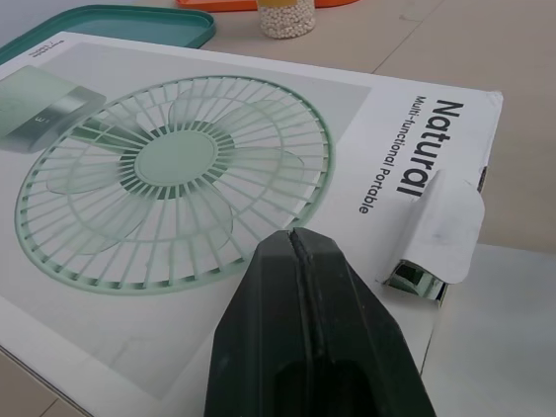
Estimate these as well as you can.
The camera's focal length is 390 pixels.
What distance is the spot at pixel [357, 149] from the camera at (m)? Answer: about 0.135 m
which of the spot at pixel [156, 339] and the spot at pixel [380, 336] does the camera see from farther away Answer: the spot at pixel [156, 339]
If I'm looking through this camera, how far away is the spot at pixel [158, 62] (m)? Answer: about 0.186 m
